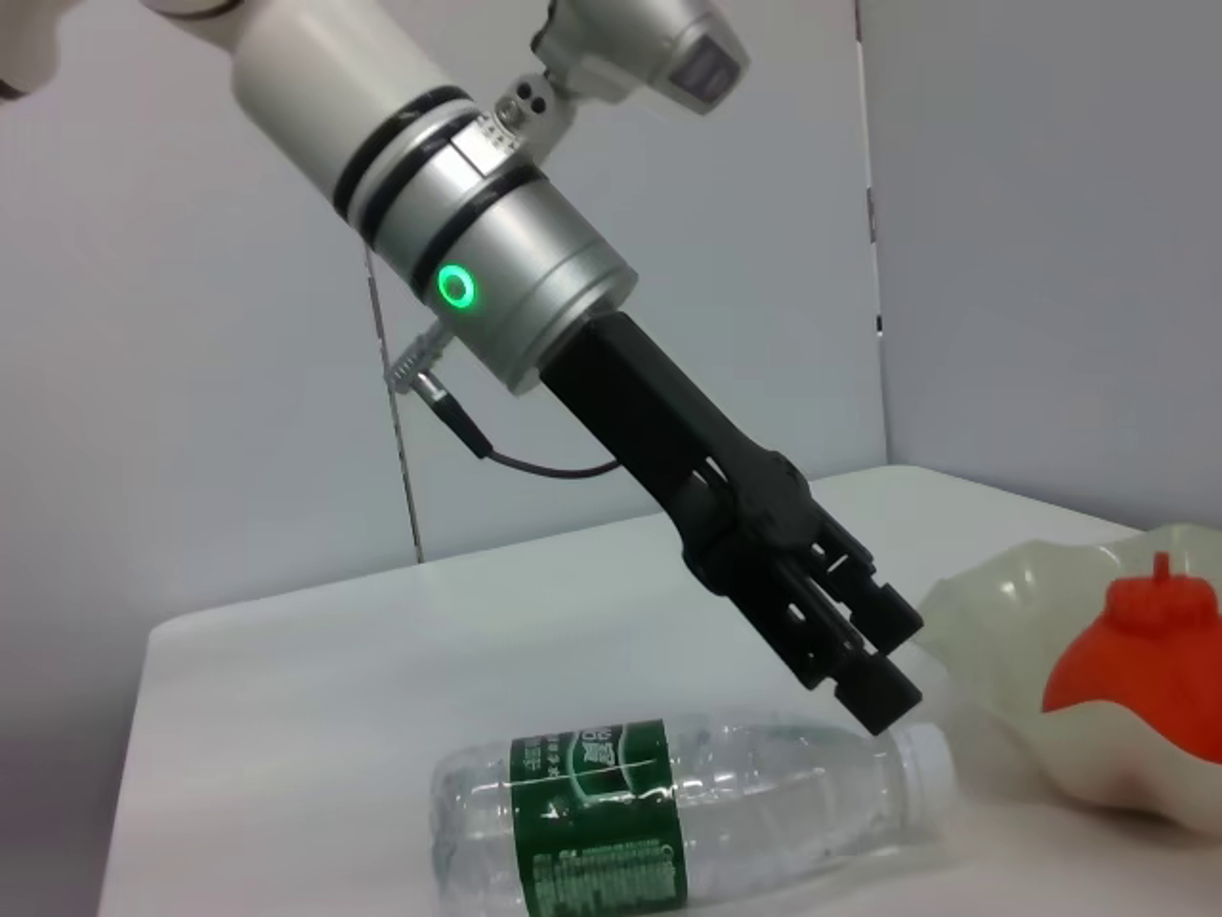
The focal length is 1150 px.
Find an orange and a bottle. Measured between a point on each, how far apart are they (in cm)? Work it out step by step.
Orange: pixel (1137, 660), depth ≈ 41.2 cm
Bottle: pixel (671, 810), depth ≈ 38.1 cm
Offset in the image plane ≈ 17.1 cm
Depth offset = 41.2 − 38.1 = 3.1 cm
Straight-line distance = √(offset in the image plane² + depth offset²) = √(17.1² + 3.1²) = 17.4 cm
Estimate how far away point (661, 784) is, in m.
0.38
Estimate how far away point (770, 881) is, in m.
0.41
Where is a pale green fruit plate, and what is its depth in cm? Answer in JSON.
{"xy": [993, 612], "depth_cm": 51.5}
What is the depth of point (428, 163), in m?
0.37
